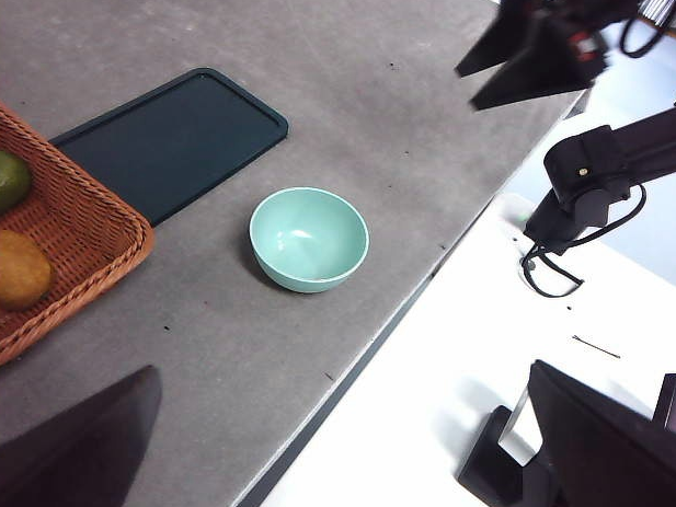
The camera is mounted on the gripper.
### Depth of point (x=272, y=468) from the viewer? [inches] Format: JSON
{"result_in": 16.3}

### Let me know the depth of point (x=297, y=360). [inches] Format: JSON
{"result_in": 18.6}

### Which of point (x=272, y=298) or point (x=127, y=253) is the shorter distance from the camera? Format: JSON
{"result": "point (x=127, y=253)"}

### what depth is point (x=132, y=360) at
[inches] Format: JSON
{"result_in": 17.4}

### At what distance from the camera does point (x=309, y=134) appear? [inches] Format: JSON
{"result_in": 26.0}

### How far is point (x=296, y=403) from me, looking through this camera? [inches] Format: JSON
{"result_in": 17.6}

